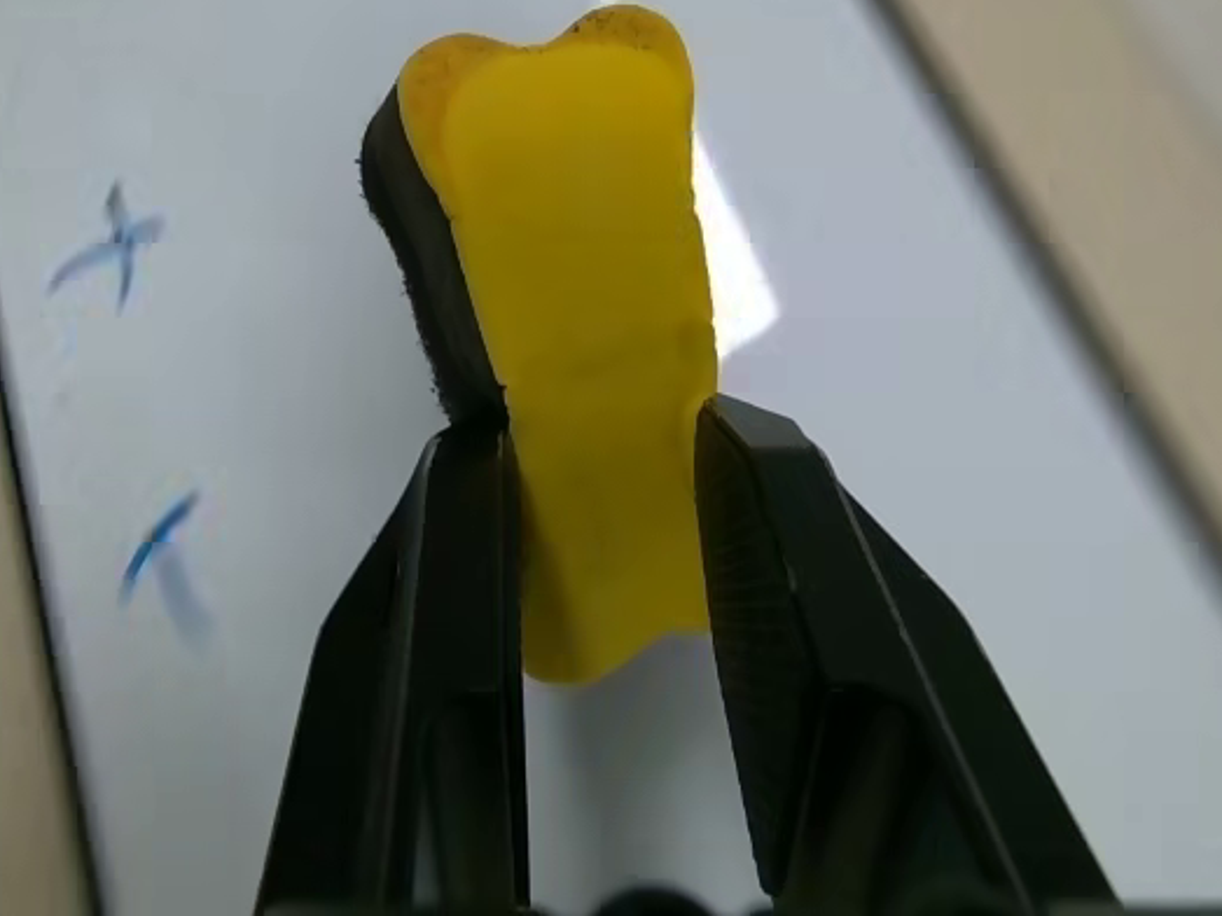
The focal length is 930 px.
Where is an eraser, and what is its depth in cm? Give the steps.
Location: (561, 382)
Edge pixels: (521, 47), (575, 680)
Size in the image = √((575 - 521)² + (680 - 47)²) = 635 px
True size ≈ 6.7 cm
Depth = focal length × true size / size in the image = 930 × 6.7 / 635 = 9.8 cm
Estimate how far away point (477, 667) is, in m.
0.064
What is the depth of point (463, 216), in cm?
9.4
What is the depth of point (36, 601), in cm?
20.9
